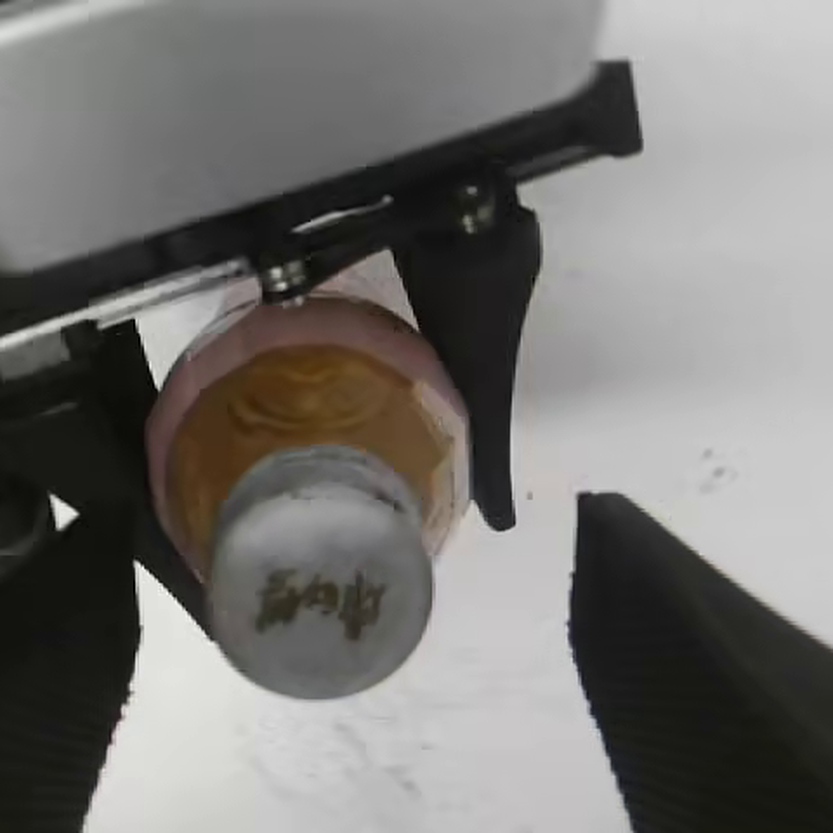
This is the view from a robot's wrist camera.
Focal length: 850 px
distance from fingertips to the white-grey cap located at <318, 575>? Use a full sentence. Distance from the claw tips to the white-grey cap located at <318, 575> is estimated at 1.8 cm.
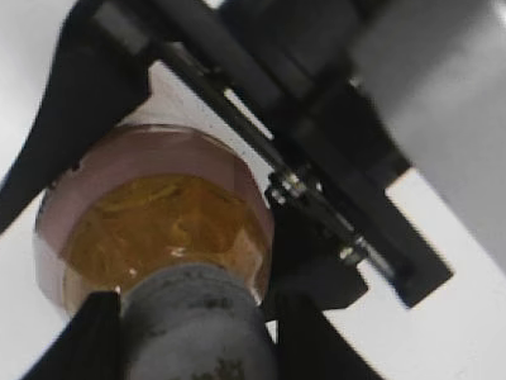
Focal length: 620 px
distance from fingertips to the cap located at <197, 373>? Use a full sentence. Distance from the claw tips to the cap located at <197, 373> is estimated at 1.6 cm.
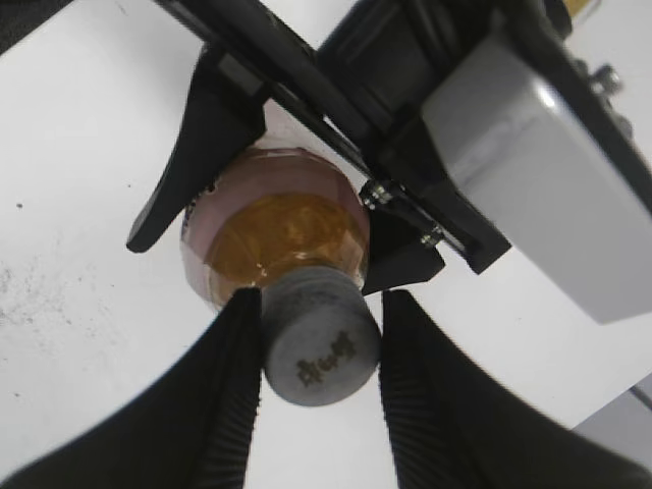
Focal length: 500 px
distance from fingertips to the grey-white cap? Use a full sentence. Distance from the claw tips to the grey-white cap is estimated at 1.5 cm.
